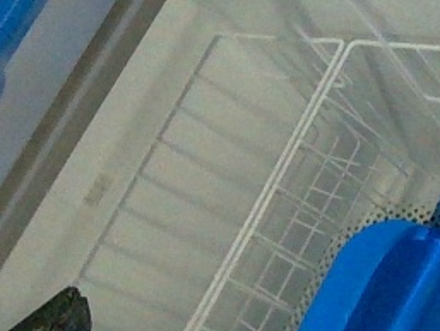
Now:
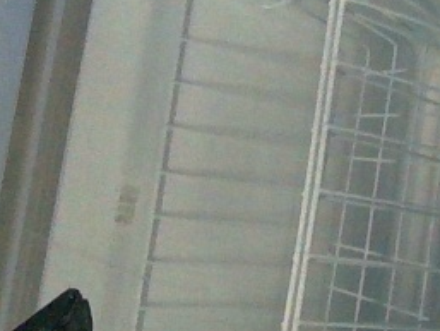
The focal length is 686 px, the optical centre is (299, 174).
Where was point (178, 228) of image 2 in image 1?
[131, 224]
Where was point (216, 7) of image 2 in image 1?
[228, 60]
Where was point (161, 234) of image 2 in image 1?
[116, 223]
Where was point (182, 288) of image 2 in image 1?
[115, 275]
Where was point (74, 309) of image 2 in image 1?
on the gripper
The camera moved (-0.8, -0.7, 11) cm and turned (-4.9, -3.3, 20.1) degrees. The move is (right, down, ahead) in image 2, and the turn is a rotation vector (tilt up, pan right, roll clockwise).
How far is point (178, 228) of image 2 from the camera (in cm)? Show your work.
Match in image 1: (131, 224)
Lens distortion: small
Corrected for the turn = (131, 224) rotated by (4.9, 3.3, -20.1) degrees = (189, 213)
Disparity in y = 213 - 228 = -15 px
Pixels from centre = 213 - 174 = 39 px
Depth = (focal length * move down - pixels from centre * move ahead) / disparity = (686 * (-0.7) - 39 * 11) / (-15) = (-480.2 - 429) / (-15) = -909.2 / (-15) = 60.6 cm
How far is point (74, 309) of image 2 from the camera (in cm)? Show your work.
Match in image 1: it moves with the camera, so can't triangulate
Estimated depth ~ 9.5 cm
